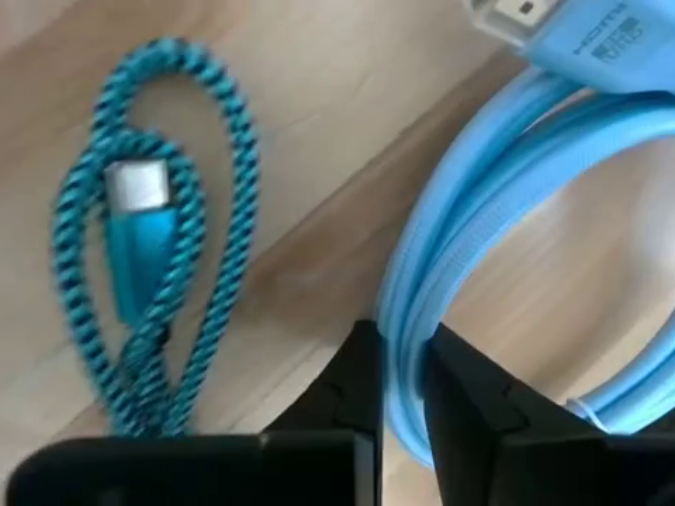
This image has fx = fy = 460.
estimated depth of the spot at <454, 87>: 8.6 centimeters
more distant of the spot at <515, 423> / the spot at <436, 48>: the spot at <436, 48>
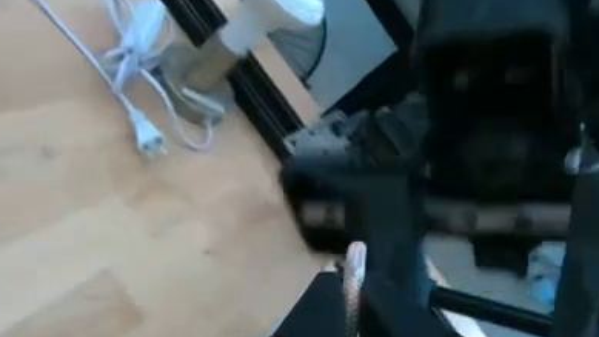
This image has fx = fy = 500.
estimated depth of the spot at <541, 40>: 16.1 centimeters
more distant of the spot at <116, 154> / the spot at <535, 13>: the spot at <116, 154>
